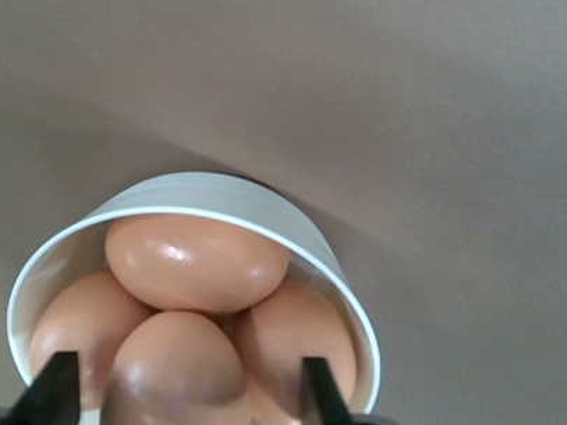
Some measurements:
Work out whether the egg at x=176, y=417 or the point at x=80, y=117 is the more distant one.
point at x=80, y=117
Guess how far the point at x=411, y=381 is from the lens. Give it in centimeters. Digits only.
22.8
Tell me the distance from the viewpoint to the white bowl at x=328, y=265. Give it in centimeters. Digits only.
15.4
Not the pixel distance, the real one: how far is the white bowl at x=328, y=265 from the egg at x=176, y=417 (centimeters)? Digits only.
5.7
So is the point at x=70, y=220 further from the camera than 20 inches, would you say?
No
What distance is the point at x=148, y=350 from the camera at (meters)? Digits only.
0.145
